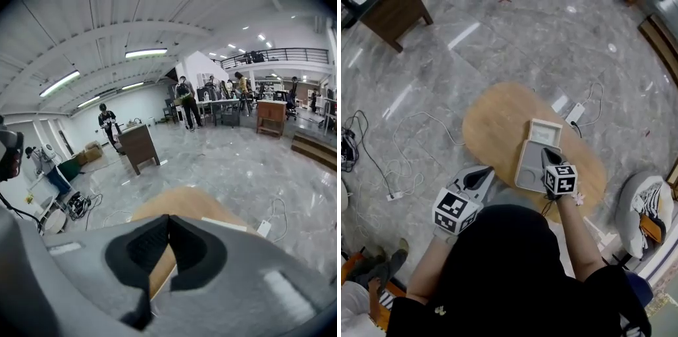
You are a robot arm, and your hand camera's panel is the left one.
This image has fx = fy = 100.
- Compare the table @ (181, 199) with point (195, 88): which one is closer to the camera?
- the table @ (181, 199)
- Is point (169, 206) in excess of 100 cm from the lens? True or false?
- false
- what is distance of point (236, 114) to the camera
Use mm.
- roughly 2305 mm
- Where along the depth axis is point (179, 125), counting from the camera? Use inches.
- roughly 155.5 in
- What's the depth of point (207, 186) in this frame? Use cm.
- roughly 114.9 cm
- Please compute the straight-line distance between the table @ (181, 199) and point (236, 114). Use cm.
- roughly 310.7 cm
